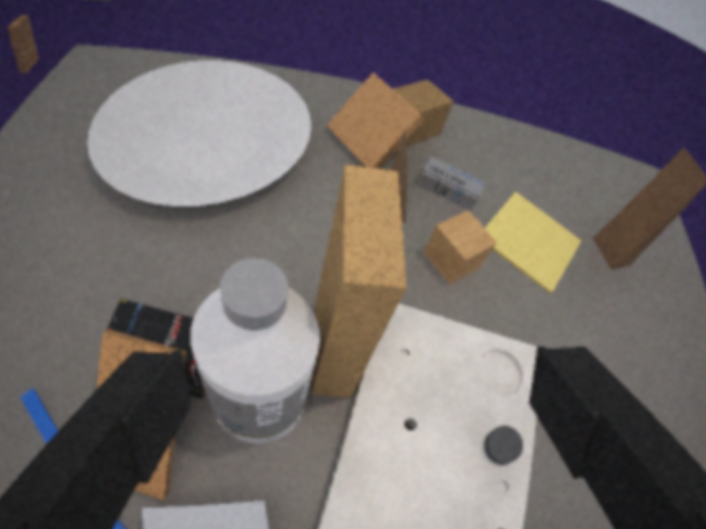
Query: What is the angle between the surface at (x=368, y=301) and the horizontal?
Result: 90 degrees
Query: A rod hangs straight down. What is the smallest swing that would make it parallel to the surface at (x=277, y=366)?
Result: 34 degrees
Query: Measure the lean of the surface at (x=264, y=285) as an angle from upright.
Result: 90 degrees
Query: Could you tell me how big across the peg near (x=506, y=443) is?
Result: 29 millimeters
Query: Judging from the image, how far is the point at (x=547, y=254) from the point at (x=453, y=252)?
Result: 126 millimeters
